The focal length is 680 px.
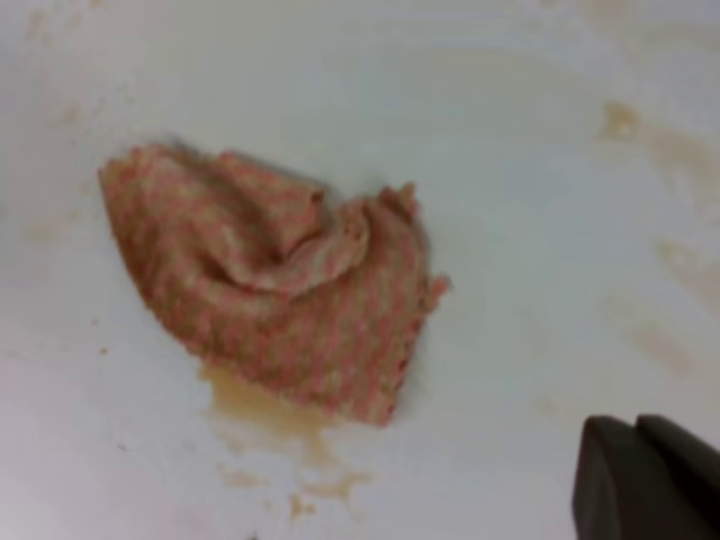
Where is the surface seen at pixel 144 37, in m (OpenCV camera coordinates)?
(-0.100, -0.125, 0.341)

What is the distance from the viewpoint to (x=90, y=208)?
33.6 cm

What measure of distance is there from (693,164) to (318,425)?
0.735 ft

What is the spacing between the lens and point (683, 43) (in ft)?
1.138

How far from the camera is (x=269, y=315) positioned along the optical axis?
319 mm

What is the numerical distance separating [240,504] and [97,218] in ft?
0.505

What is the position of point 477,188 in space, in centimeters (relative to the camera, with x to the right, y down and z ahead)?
(6.3, -5.0, 33.4)

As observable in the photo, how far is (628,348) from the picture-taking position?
0.329m

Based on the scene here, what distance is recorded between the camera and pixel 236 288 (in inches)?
12.33

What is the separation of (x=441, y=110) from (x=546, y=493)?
19.0 centimetres

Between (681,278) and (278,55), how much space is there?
0.224 meters

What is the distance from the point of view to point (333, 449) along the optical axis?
32.7cm

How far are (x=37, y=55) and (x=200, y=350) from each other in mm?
168

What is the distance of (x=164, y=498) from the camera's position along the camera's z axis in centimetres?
32.7

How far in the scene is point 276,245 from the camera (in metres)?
0.325

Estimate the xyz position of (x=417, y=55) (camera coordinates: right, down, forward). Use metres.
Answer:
(0.034, -0.115, 0.339)

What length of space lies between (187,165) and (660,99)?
23.5 centimetres

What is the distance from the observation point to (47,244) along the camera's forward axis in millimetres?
335
